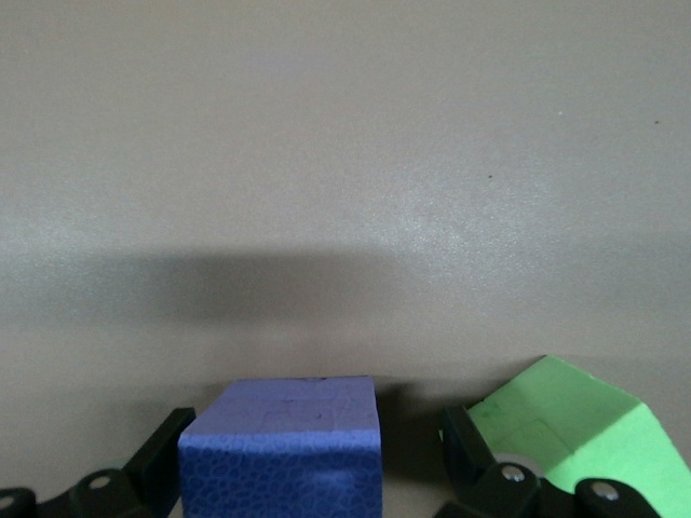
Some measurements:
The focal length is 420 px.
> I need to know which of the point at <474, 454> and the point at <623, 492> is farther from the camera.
the point at <474, 454>
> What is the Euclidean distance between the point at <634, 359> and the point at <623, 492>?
9.7 cm
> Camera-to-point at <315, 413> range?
13.1 cm
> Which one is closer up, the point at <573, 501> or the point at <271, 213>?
the point at <573, 501>
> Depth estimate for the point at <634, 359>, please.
17.2 cm
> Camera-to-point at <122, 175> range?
17.3 cm
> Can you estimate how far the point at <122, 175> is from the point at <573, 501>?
19.0 cm
